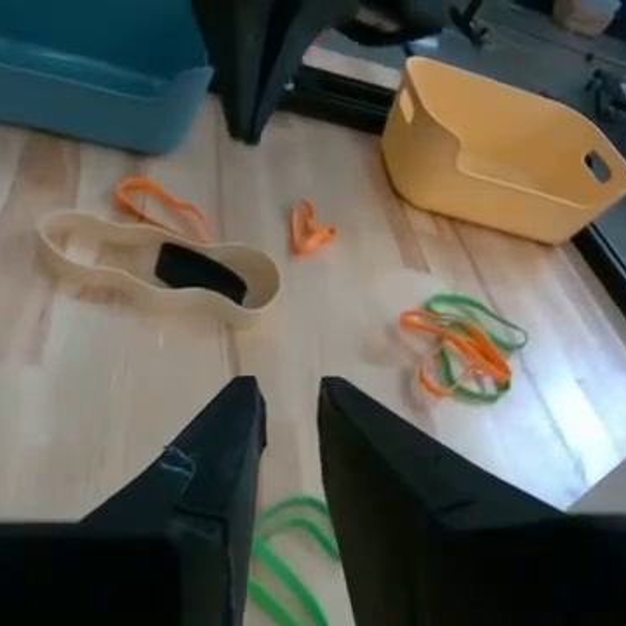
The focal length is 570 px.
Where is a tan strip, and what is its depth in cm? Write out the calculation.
Position in the image: (63, 225)
Edges: (39, 245), (276, 294)
Apparent span = √((276 − 39)² + (294 − 245)²) = 242 px
True span ≈ 14.3 cm
Distance = focal length × true span / apparent span = 570 × 14.3 / 242 = 33.7 cm
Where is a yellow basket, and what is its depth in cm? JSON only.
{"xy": [503, 162], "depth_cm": 57.3}
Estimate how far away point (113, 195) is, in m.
0.383
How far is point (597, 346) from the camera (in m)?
0.429
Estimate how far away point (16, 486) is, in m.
0.236
